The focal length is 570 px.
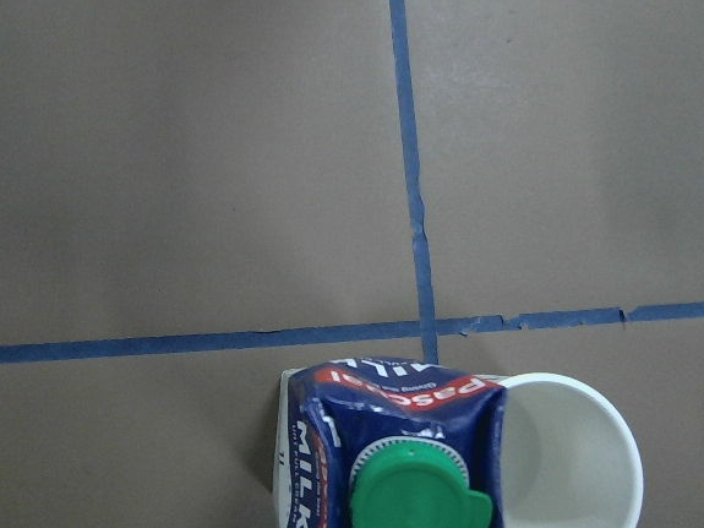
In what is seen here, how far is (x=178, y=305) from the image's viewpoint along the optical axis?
0.344m

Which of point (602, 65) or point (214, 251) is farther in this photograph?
point (602, 65)

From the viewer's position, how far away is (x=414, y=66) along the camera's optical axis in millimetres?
384

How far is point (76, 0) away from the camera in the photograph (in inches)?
14.10

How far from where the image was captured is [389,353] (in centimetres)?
36.4

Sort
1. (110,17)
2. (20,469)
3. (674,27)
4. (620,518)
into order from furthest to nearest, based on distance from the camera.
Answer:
(674,27), (110,17), (20,469), (620,518)

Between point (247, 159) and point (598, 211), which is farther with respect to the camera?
point (598, 211)

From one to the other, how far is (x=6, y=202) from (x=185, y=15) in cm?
16.2

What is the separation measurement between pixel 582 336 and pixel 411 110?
18.8 cm

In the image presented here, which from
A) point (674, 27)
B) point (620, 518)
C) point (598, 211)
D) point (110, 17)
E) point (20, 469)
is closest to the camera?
point (620, 518)

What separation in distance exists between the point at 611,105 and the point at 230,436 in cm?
34.1

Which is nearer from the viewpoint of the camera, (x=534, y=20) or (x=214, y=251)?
(x=214, y=251)

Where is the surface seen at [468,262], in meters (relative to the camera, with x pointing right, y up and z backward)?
(0.076, 0.001, -0.372)

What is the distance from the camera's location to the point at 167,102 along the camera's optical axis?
0.359 meters

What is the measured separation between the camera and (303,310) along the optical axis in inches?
14.01

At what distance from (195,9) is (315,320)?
0.217 meters

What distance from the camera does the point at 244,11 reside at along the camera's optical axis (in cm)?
37.5

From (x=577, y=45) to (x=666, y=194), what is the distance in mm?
122

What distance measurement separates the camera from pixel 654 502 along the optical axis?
371 millimetres

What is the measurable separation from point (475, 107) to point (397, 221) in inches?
3.81

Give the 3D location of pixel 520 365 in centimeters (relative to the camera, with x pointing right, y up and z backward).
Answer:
(11.0, -6.7, -37.4)

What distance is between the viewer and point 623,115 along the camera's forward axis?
1.330 ft

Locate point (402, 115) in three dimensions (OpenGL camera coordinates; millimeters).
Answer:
(33, 98, -379)
